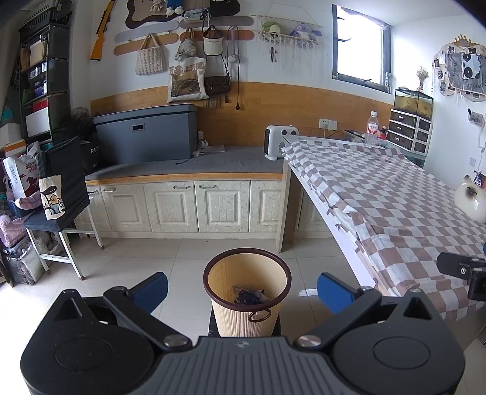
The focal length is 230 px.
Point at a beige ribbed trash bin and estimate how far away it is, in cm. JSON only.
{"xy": [248, 268], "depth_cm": 74.9}
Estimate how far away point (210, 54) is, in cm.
137.2
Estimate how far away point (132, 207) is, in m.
1.45
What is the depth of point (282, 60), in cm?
144.8
